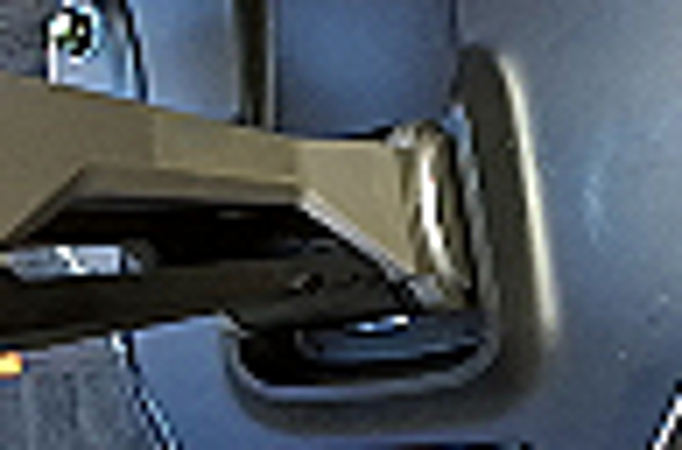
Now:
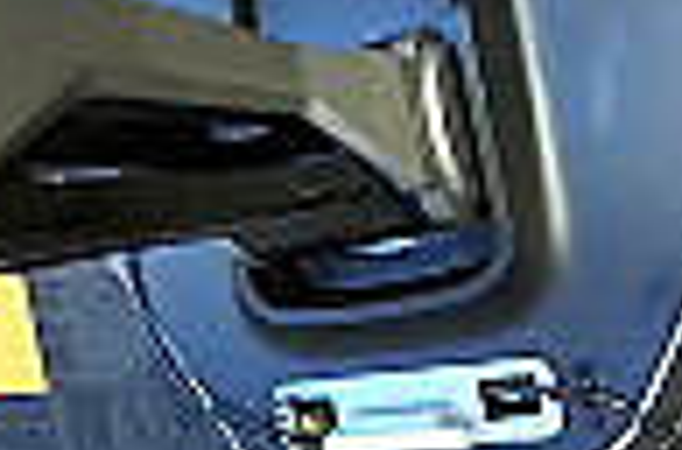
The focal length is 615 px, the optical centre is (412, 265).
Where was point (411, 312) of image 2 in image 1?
[397, 395]
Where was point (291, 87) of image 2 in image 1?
[286, 179]
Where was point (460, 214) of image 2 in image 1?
[452, 302]
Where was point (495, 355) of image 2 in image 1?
[481, 443]
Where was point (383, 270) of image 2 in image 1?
[373, 347]
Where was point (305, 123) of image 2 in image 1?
[301, 213]
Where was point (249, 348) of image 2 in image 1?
[233, 418]
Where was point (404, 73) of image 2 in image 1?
[399, 165]
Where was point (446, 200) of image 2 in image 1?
[438, 291]
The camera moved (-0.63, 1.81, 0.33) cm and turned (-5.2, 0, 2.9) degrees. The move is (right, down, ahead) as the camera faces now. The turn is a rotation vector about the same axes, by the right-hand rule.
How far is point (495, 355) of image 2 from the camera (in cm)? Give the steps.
In image 1: (481, 443)
Lens distortion: small
Without the rotation = (481, 443) rotated by (5.2, 0, -2.9) degrees = (487, 380)
Disparity in y = 380 − 355 = 25 px
Pixels from centre = 380 − 265 = 115 px
Depth = (focal length × move down − pixels from centre × move ahead) ÷ disparity = (615 × 1.81 − 115 × 0.33) ÷ 25 = (1113.15 − 37.95) ÷ 25 = 1075.2 ÷ 25 = 43.0 cm
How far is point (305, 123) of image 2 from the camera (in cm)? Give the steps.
In image 1: (301, 213)
Lens distortion: small
Without the rotation = (301, 213) rotated by (5.2, 0, -2.9) degrees = (296, 162)
Disparity in y = 162 − 123 = 39 px
Pixels from centre = 162 − 265 = -103 px
Depth = (focal length × move down − pixels from centre × move ahead) ÷ disparity = (615 × 1.81 − (-103) × 0.33) ÷ 39 = (1113.15 − (-33.99)) ÷ 39 = 1147.14 ÷ 39 = 29.4 cm
